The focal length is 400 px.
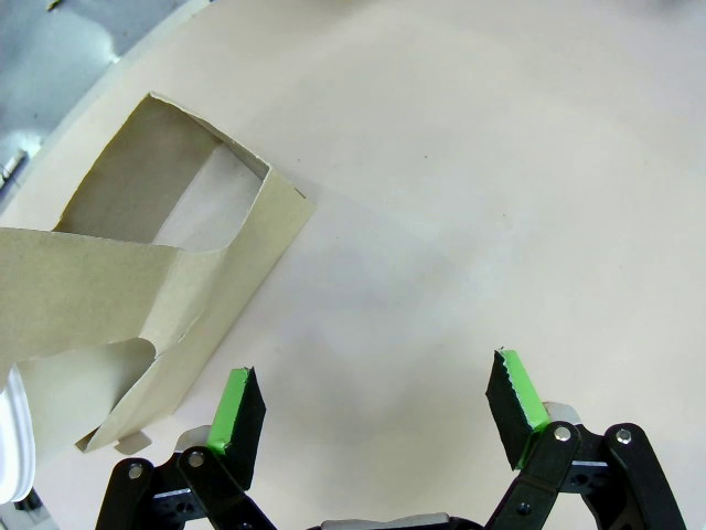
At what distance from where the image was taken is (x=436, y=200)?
0.238 m

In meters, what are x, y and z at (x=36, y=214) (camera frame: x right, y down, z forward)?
(-0.296, -0.053, 0.290)

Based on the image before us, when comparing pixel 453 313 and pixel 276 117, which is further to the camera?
pixel 276 117

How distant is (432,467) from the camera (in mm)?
228

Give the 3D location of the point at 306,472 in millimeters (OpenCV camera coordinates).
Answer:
(-31, 133, 240)

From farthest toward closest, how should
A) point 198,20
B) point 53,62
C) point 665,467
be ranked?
point 53,62, point 198,20, point 665,467

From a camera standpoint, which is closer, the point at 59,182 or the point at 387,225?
the point at 387,225

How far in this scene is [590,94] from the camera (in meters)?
0.225

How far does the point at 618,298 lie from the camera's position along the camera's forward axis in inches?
8.52

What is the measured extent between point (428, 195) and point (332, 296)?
0.279ft

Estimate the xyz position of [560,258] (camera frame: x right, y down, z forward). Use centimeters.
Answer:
(12.8, -0.7, 22.4)

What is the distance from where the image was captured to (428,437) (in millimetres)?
230

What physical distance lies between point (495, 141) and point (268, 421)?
0.233 meters

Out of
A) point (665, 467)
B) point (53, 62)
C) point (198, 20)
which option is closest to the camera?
point (665, 467)

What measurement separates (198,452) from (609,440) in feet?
0.348

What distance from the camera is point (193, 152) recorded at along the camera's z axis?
9.63 inches

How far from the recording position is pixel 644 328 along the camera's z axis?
8.34 inches

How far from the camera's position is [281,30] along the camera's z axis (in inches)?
10.30

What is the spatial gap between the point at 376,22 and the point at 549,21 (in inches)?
5.17

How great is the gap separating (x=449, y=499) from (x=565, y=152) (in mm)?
237

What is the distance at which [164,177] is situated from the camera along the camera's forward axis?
0.235 metres

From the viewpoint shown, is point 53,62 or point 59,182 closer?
point 59,182

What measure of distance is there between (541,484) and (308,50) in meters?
0.286
